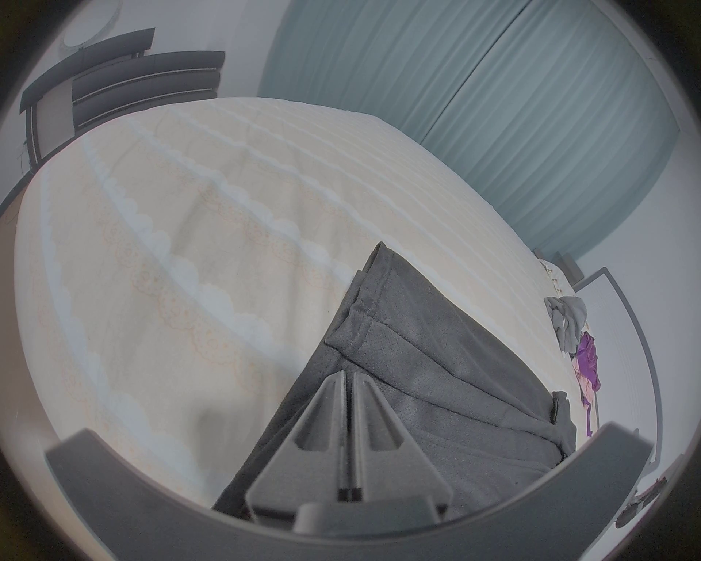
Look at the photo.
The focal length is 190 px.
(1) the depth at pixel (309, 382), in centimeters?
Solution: 9.2
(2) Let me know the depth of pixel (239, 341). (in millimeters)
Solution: 89
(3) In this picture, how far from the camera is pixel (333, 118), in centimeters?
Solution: 44.9
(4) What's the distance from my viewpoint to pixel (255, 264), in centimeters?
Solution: 11.7
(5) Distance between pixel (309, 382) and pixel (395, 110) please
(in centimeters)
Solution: 167.0
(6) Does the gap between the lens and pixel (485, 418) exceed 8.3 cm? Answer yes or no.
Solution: Yes
